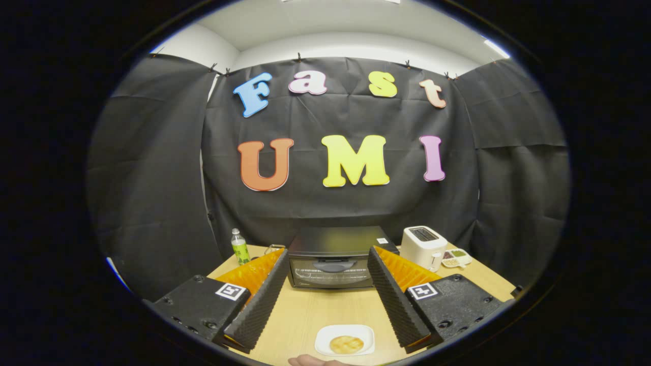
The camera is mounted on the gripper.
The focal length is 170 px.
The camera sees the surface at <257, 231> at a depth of 0.81 metres.
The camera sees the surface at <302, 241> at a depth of 0.51 metres.
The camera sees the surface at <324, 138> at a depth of 0.85 metres.
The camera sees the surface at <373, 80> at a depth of 0.81 metres.
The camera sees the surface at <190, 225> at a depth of 0.63 metres.
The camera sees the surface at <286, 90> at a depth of 0.82 metres.
